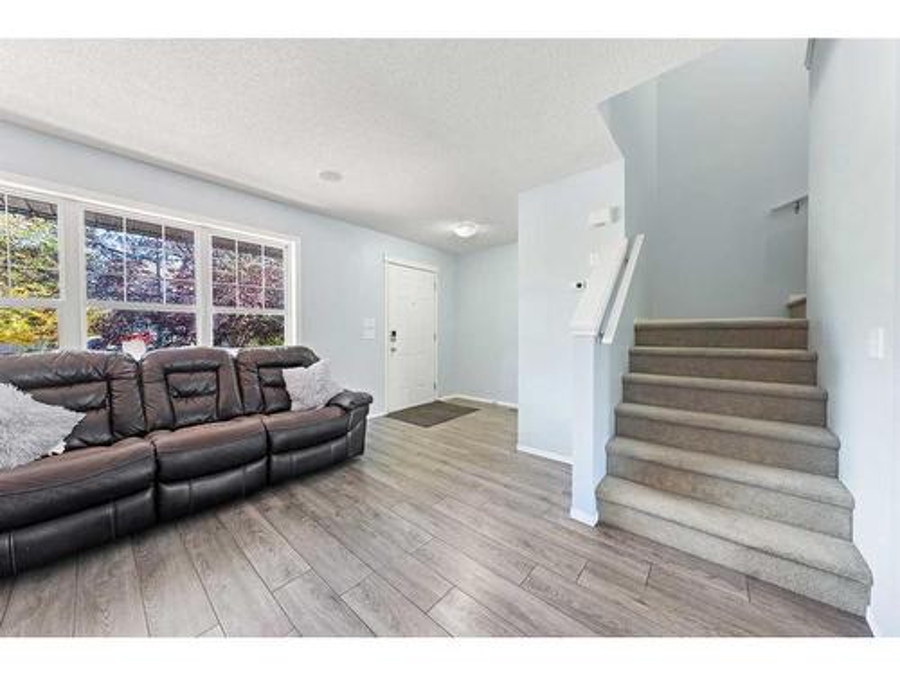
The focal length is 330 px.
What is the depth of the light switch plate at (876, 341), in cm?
119.2
